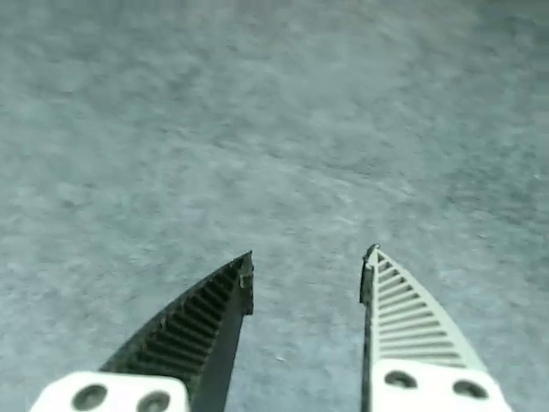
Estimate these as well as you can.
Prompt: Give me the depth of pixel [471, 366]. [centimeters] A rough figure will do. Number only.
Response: 8

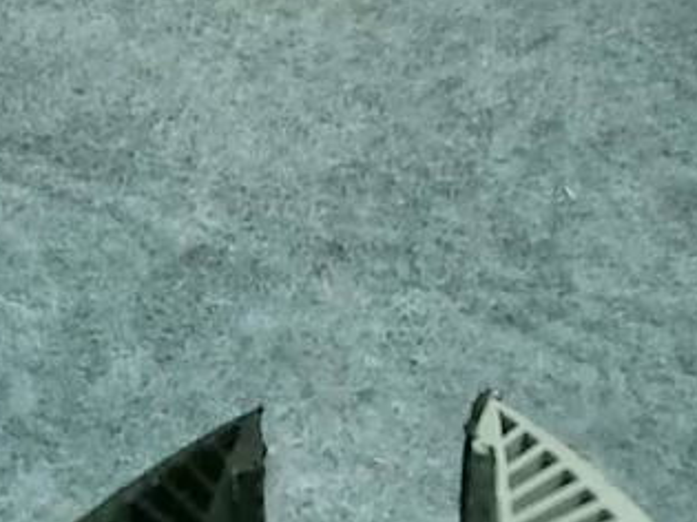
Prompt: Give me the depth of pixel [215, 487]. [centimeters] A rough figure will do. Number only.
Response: 11

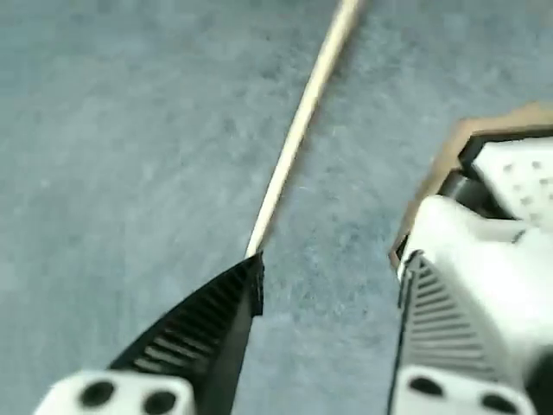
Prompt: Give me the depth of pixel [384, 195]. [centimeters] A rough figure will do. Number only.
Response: 19

